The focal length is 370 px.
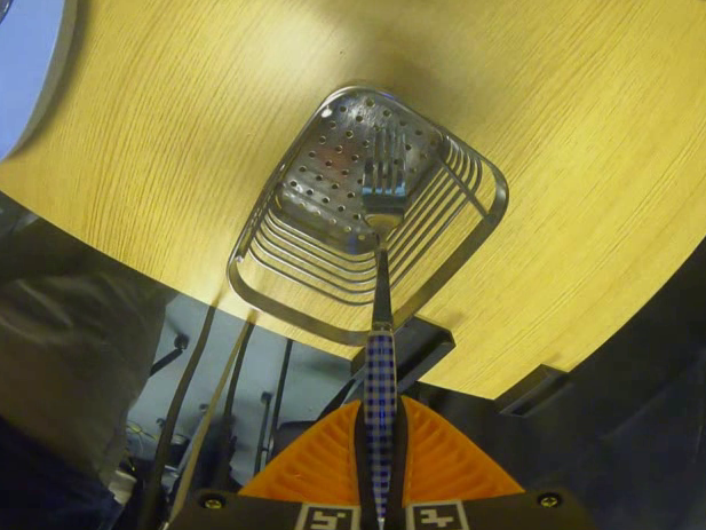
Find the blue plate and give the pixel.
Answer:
(32,60)

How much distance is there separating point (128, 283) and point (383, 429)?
494mm

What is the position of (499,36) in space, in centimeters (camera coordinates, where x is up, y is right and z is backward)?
(15.8, 8.5, -17.3)

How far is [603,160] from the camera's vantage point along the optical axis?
0.718 ft

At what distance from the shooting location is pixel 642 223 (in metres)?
0.248

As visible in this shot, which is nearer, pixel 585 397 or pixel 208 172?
pixel 208 172

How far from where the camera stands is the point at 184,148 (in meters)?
0.212

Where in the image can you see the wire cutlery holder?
(324, 192)

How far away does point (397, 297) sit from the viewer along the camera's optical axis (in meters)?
0.284

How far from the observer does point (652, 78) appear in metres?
0.175

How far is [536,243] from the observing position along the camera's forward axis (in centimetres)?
25.9

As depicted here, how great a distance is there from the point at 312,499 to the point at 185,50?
25.2cm

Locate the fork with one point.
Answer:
[380, 334]

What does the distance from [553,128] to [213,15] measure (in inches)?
9.09

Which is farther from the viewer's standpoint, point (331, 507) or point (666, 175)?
point (666, 175)

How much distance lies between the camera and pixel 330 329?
11.54 inches

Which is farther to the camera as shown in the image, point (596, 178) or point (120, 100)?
point (596, 178)

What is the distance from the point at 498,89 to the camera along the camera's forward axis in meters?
0.194

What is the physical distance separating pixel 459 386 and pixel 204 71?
0.376 m

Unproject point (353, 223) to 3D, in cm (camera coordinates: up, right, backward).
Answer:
(3.1, 0.0, -24.2)
